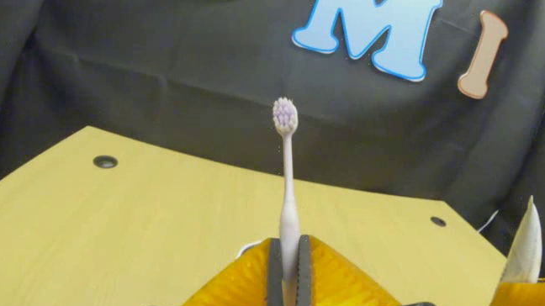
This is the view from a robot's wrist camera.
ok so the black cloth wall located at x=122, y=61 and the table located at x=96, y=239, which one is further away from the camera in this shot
The black cloth wall

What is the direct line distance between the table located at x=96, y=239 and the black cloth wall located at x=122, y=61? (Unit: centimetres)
53.6 centimetres

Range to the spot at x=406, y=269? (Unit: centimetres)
46.4 centimetres

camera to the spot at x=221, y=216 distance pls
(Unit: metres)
0.531 metres

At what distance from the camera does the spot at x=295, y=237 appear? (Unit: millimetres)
135 millimetres

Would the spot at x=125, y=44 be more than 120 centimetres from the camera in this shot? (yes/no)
No

